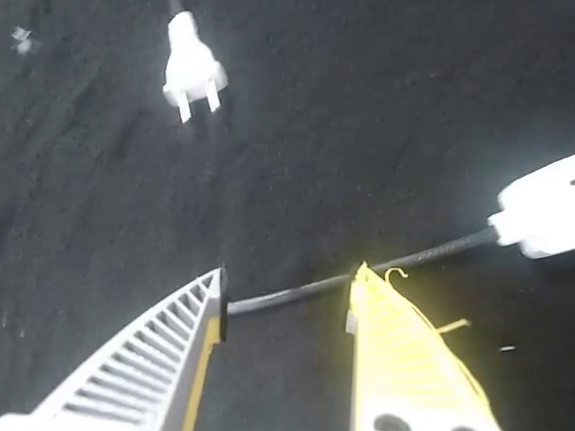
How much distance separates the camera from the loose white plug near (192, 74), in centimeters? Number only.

19.0

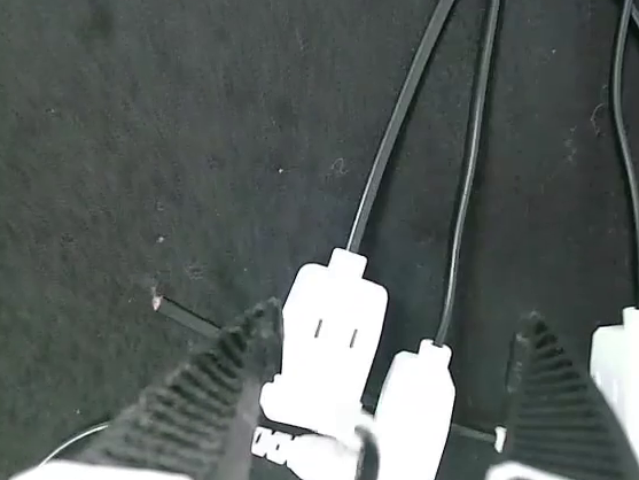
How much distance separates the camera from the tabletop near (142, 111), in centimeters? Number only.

17.5

